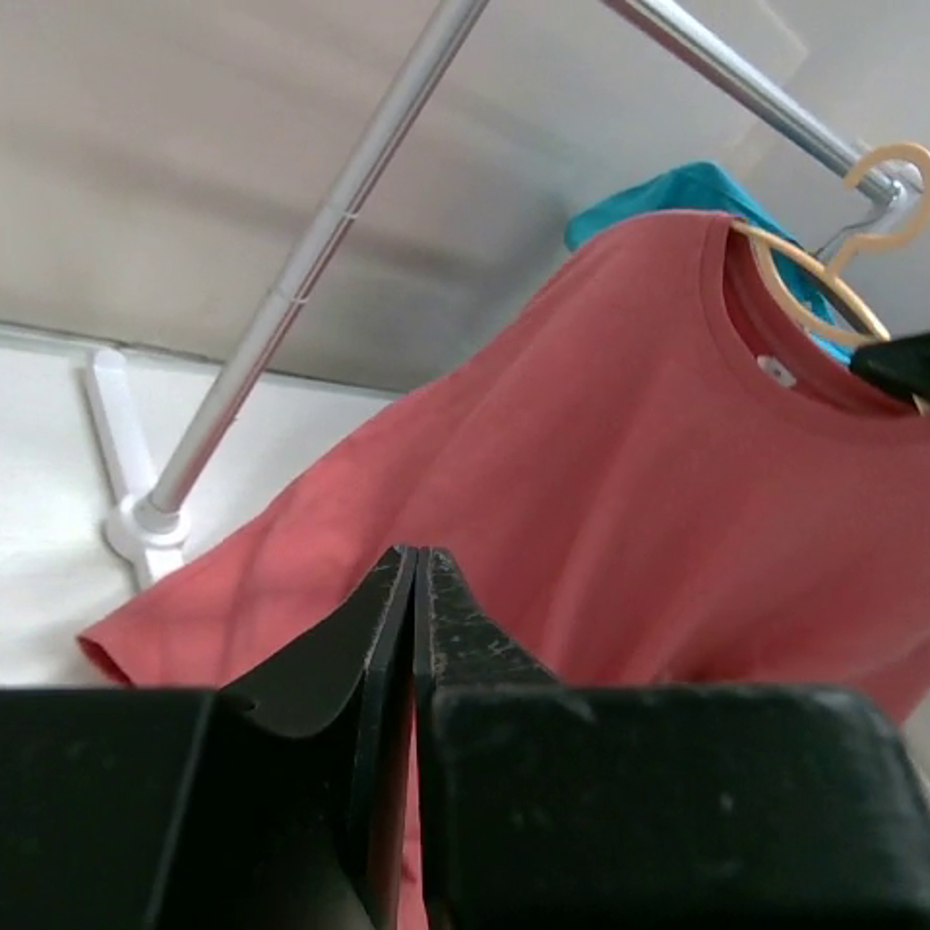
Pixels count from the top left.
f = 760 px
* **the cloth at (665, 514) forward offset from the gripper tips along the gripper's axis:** 23.1 cm
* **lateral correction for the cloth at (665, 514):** Right 16.1 cm
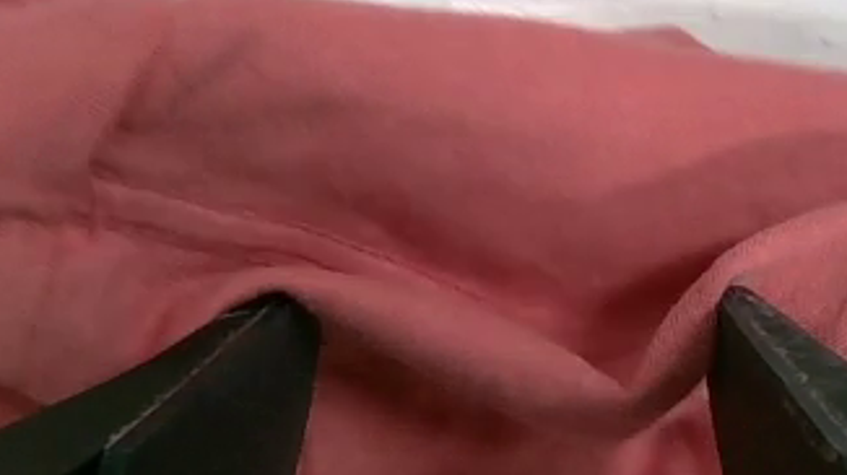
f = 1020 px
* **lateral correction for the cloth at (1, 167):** Left 6.2 cm
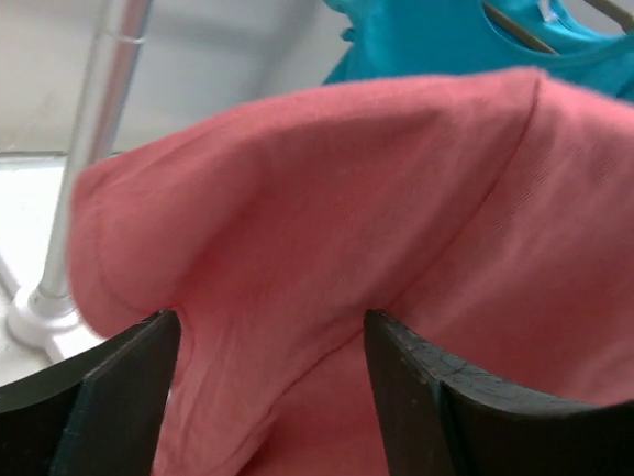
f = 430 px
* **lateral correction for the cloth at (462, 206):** Right 5.6 cm
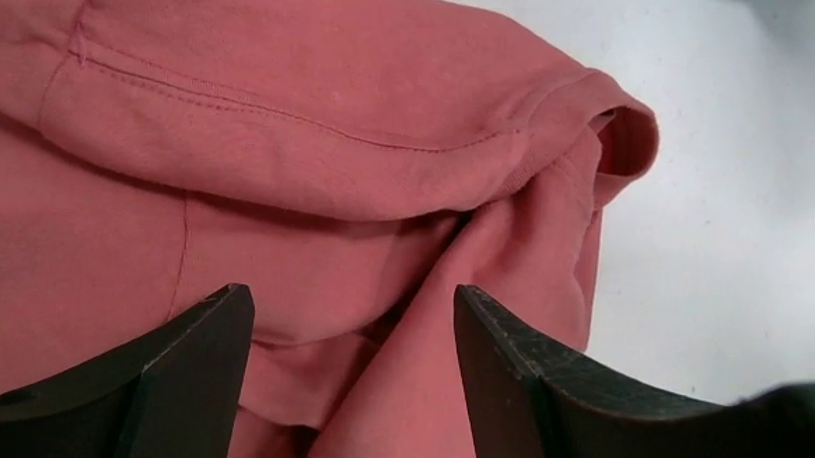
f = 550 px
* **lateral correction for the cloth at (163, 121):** Left 5.3 cm
